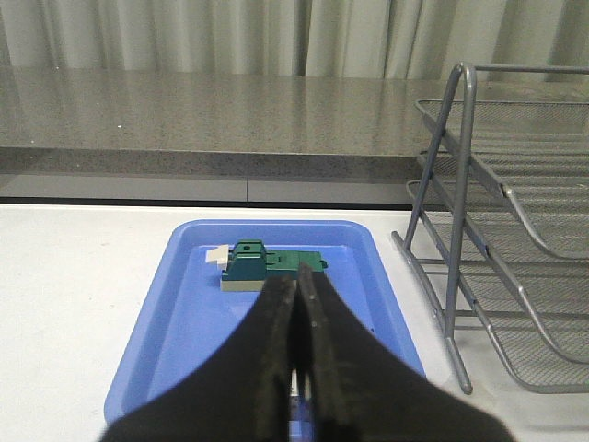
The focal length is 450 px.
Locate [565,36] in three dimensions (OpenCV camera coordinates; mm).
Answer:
(729, -443, 1227)

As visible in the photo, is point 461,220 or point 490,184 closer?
point 490,184

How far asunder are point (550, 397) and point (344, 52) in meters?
0.98

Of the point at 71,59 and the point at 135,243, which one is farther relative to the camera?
the point at 71,59

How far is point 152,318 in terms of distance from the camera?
0.45 m

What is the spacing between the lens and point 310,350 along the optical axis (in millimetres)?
87

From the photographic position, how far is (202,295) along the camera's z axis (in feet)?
1.70

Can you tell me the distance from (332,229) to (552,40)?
99.4 centimetres

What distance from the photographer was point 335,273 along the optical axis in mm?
565

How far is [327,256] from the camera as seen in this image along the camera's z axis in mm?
598

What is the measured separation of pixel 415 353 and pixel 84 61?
1135 millimetres

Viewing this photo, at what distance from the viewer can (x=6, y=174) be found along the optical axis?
694 millimetres

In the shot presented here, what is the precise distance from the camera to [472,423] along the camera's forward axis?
0.06m

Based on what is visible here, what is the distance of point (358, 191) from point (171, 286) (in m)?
0.34

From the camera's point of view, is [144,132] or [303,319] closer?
[303,319]

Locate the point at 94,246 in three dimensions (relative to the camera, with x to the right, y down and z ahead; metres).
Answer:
(-0.270, 0.061, 0.611)

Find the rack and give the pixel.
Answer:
(515, 230)

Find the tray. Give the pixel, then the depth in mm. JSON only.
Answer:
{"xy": [199, 304], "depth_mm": 504}

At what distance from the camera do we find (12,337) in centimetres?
45.7
